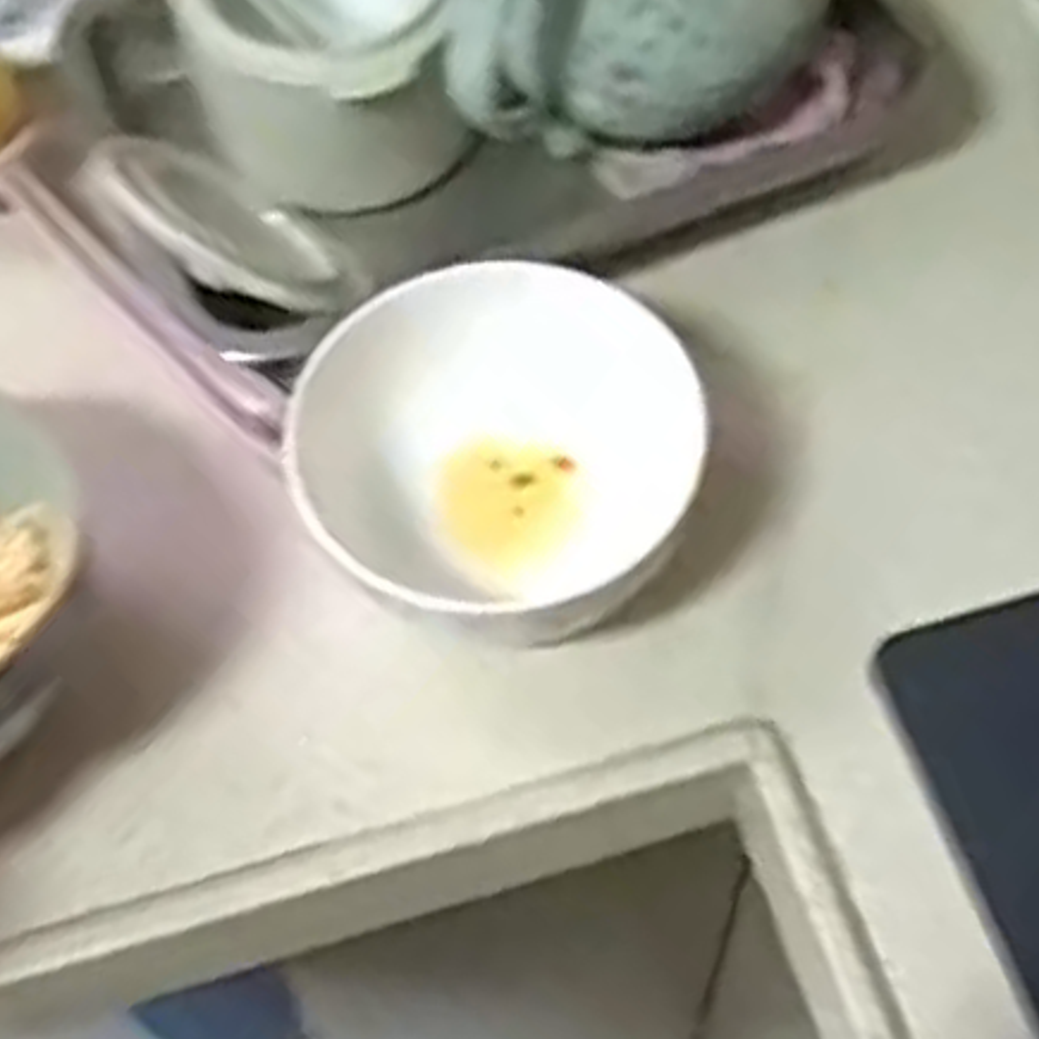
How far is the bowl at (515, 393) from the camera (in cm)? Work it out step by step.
Edges: (281, 452), (709, 452)
Actual size ≈ 14.5 cm
Size in pixels = 709 − 281 = 428 px
Focal length ≈ 1580 px
Distance from the camera = focal length × actual size / size in pixels = 1580 × 14.5 / 428 = 53.5 cm
